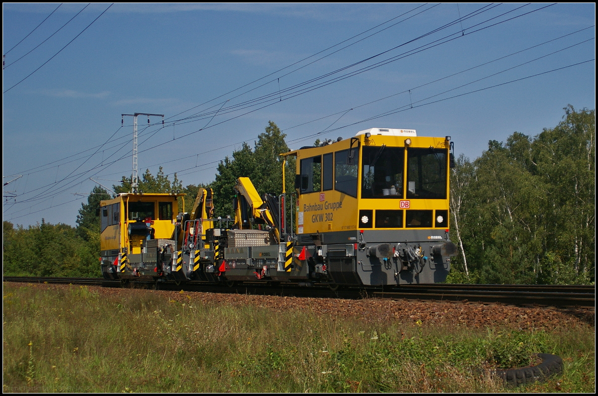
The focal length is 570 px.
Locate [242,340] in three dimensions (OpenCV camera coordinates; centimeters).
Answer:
(-78, 195, 783)

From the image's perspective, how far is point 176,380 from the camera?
6.29 m

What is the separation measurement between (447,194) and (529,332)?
20.1 feet

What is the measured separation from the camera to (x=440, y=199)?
13.7 metres

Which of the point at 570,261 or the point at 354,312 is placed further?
the point at 570,261

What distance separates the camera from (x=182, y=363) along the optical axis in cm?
706

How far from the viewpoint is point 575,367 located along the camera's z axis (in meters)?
6.25

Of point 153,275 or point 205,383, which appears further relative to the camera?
point 153,275

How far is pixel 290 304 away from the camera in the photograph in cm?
1215

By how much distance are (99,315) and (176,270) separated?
32.5 ft

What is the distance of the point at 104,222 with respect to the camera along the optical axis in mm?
24734

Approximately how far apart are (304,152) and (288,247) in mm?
2511

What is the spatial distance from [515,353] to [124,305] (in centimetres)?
844

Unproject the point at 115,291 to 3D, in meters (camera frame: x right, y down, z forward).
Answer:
(-5.74, 2.92, 17.83)

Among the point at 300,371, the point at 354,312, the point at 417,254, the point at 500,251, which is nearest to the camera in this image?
the point at 300,371

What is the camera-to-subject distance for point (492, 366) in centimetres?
611

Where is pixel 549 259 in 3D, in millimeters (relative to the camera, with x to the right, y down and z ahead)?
(13792, 3383, 31344)

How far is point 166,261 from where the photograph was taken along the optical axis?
20969 mm

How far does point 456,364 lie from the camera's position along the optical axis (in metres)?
5.99

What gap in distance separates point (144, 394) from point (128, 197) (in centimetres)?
1746

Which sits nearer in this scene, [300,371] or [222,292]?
[300,371]

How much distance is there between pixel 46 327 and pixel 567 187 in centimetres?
3520

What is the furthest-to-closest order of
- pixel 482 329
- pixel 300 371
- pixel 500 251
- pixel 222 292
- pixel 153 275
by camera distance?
pixel 500 251, pixel 153 275, pixel 222 292, pixel 482 329, pixel 300 371
